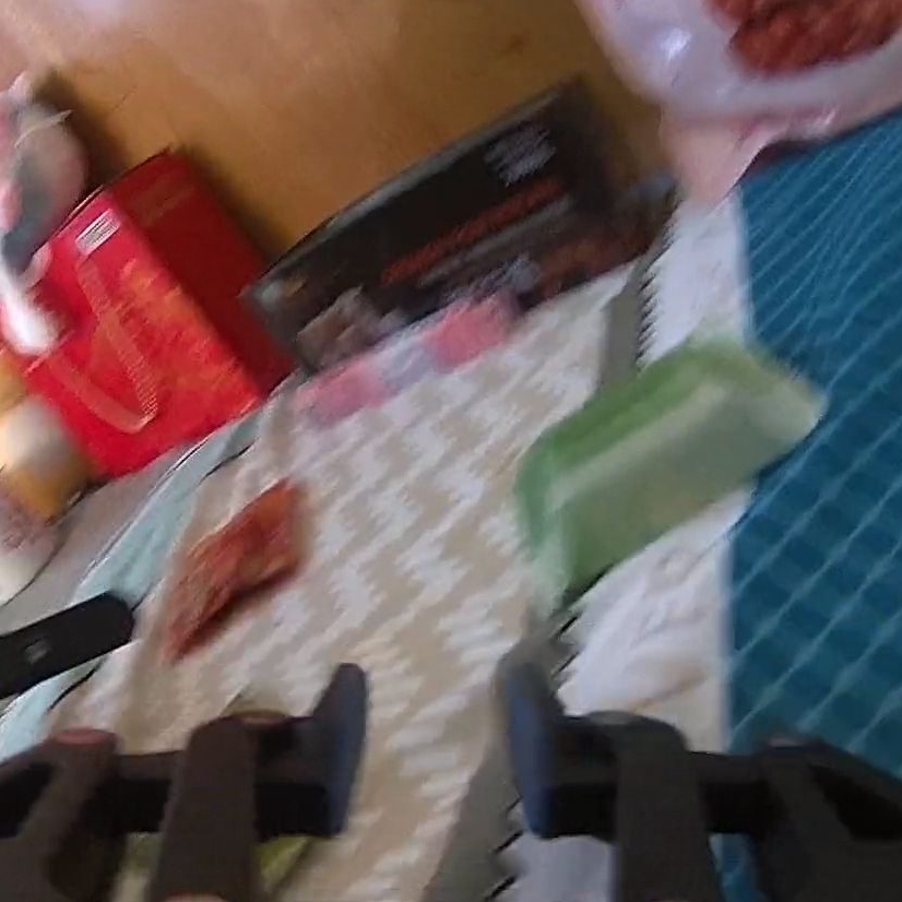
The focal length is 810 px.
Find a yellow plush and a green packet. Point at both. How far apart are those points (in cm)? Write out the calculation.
Yellow plush: at (1, 424), depth ≈ 65.3 cm
Green packet: at (656, 457), depth ≈ 19.6 cm
Gap across the image ≈ 44.6 cm
Depth gap = 65.3 - 19.6 = 45.7 cm
Total distance = √(gap across the image² + depth gap²) = √(44.6² + 45.7²) = 63.9 cm
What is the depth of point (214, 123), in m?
0.554
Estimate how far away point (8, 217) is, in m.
0.516
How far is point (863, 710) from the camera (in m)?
0.128
